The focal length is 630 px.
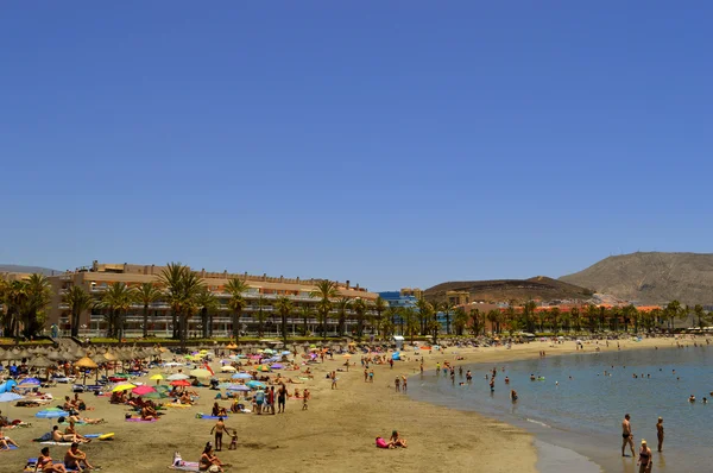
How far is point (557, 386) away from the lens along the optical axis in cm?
5428

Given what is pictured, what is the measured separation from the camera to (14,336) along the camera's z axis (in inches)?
2685

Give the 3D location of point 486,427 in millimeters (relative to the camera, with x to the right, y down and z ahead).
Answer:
(6449, 9452, 31188)

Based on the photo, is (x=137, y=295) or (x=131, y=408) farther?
(x=137, y=295)

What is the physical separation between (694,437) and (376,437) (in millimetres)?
15441

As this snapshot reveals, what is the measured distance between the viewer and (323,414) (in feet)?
108

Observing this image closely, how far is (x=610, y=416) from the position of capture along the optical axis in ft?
121

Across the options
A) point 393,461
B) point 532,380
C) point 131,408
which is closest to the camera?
point 393,461

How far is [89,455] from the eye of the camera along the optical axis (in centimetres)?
1967

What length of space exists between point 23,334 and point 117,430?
54150mm

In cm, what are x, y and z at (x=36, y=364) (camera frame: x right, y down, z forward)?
(-2002, 799, 3934)

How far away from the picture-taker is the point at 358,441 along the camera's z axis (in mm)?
24953

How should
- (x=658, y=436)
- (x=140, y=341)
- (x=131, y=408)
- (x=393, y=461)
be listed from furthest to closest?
(x=140, y=341), (x=131, y=408), (x=658, y=436), (x=393, y=461)

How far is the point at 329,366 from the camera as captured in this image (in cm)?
6519

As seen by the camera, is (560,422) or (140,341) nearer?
(560,422)

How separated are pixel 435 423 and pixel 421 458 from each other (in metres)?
9.39

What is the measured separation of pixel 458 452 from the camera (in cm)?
2381

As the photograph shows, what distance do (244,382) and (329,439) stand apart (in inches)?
710

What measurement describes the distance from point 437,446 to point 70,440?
13328 millimetres

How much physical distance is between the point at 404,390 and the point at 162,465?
3207 cm

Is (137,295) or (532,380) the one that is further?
(137,295)

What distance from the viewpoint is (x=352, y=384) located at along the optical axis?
2014 inches

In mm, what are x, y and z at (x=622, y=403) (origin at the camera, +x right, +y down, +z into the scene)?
(18451, 11599, 43719)
